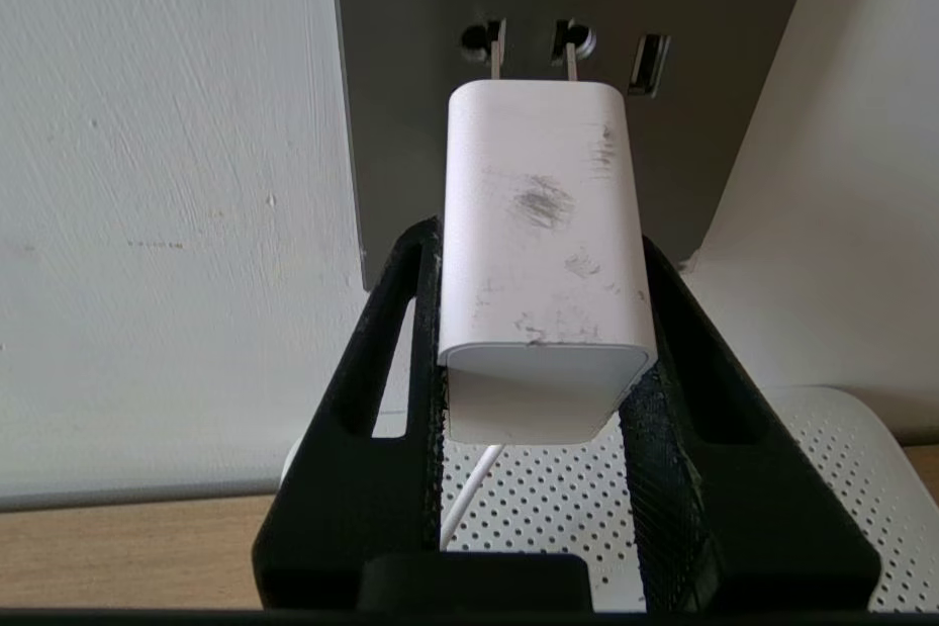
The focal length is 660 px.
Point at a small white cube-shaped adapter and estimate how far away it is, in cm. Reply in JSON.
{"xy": [545, 298], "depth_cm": 8.0}
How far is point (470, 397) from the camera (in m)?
0.09
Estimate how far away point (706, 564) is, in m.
0.07
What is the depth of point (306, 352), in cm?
20.2
